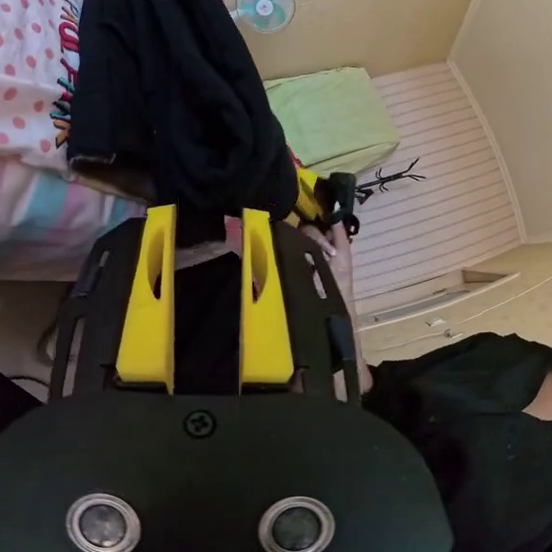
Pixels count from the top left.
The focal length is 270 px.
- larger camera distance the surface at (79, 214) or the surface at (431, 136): surface at (431, 136)
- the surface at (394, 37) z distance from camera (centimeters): 161
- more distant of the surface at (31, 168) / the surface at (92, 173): surface at (92, 173)
